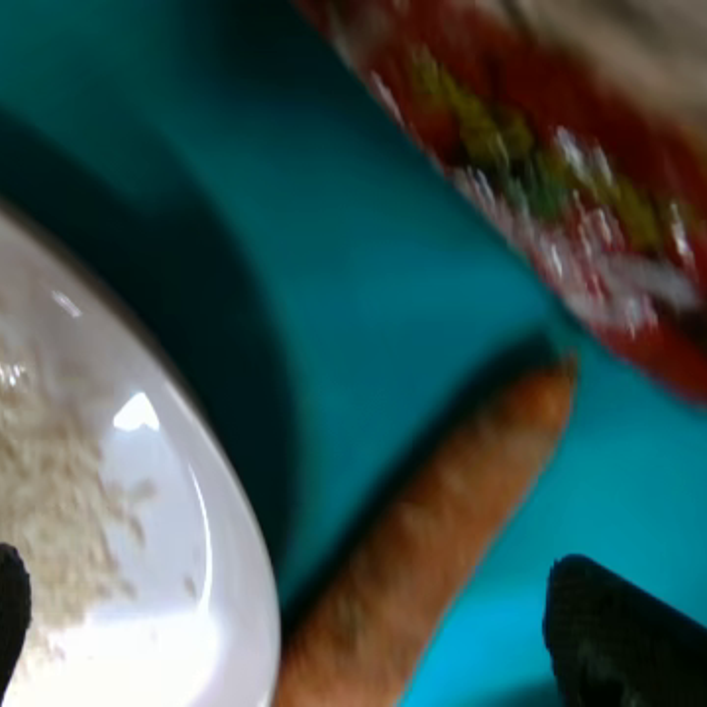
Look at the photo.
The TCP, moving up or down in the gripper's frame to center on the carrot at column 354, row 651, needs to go 2.6 centimeters down.
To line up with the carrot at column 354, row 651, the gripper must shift right.
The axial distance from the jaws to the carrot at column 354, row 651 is 0.9 centimeters.
